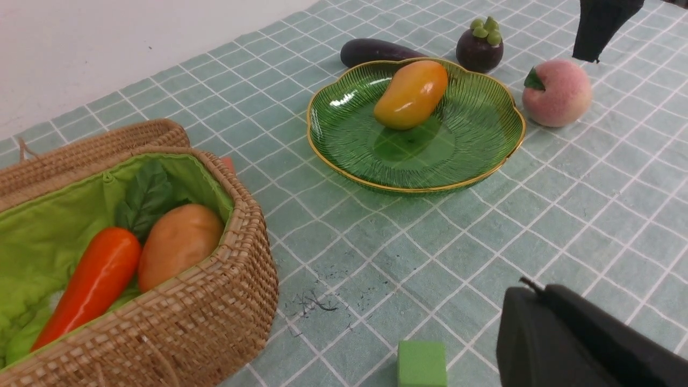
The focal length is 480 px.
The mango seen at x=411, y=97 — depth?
53.6 cm

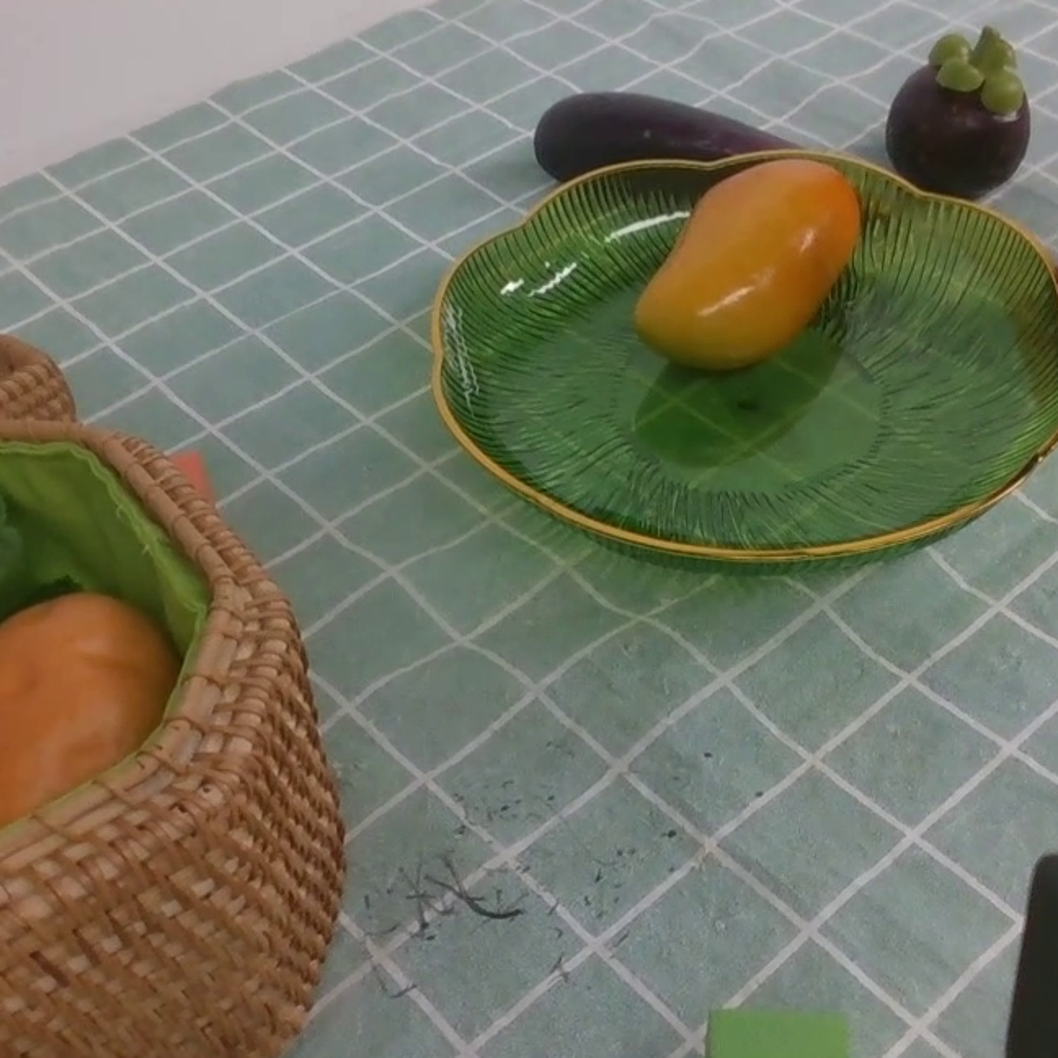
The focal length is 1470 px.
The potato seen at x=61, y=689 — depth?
35.7 cm

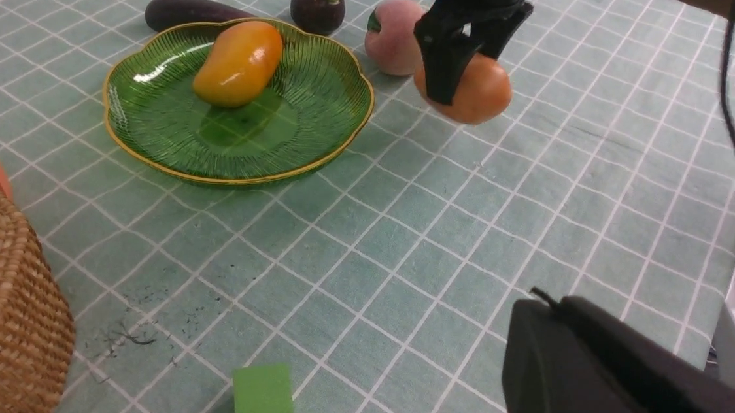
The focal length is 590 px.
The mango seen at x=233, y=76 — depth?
52.6 cm

